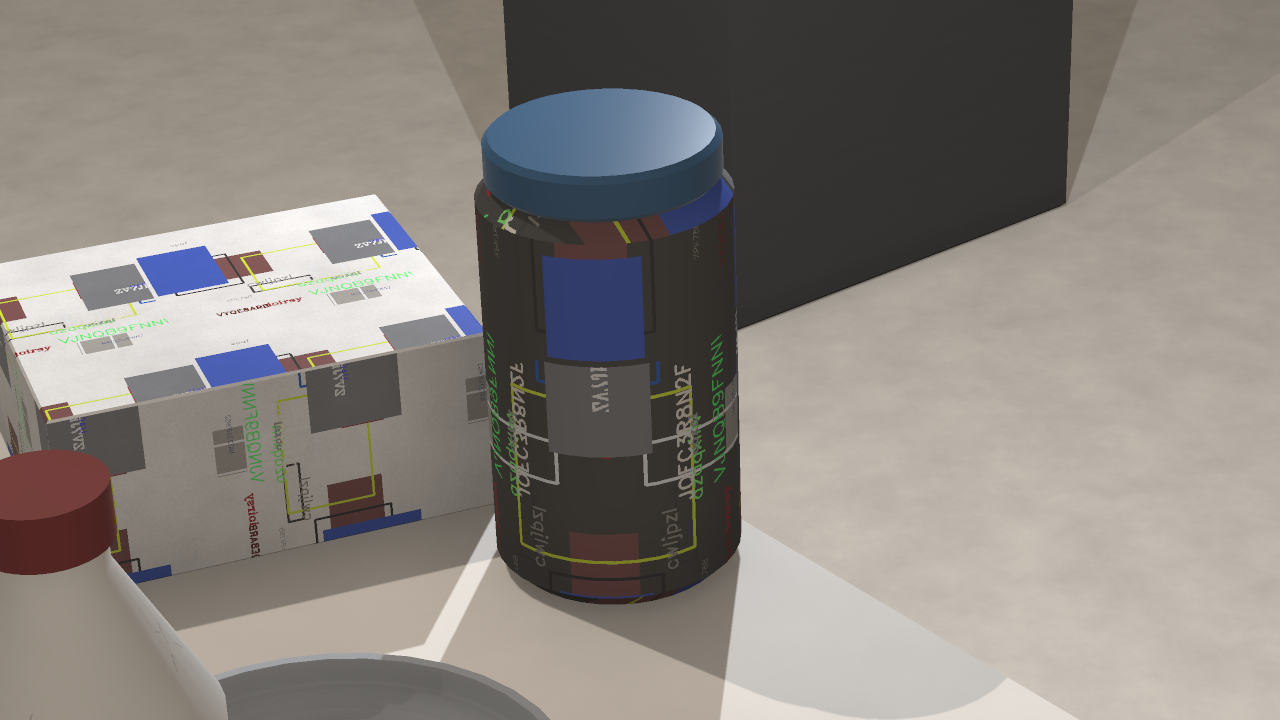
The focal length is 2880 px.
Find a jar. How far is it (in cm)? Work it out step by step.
Position in the image: (610, 343)
Opposite edges: (602, 89), (612, 604)
Apparent span = sqrt((612 - 602)^2 + (604 - 89)^2) = 515 px
Physical span ≈ 16.3 cm
Depth = focal length * physical span / apparent span = 2880 * 16.3 / 515 = 91.2 cm
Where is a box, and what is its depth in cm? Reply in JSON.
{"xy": [251, 382], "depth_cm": 92.9}
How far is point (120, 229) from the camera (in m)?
2.818
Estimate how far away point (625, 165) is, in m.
0.861
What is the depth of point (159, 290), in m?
0.992
